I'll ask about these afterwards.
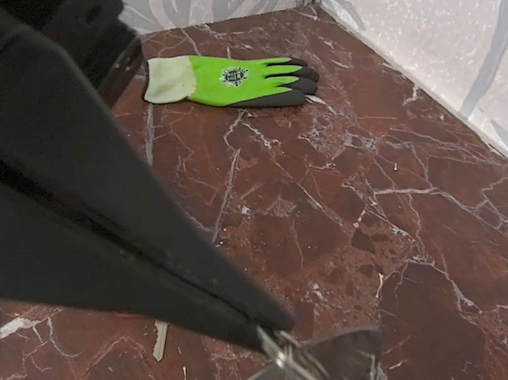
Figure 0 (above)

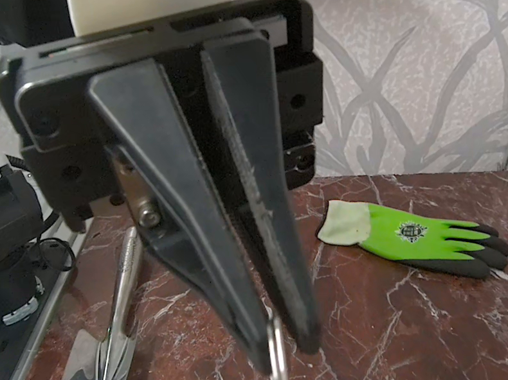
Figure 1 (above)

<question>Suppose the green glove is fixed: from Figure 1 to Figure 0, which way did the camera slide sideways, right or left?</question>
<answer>right</answer>
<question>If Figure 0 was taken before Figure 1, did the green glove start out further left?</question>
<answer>yes</answer>
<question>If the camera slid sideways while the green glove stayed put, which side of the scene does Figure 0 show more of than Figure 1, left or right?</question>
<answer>right</answer>
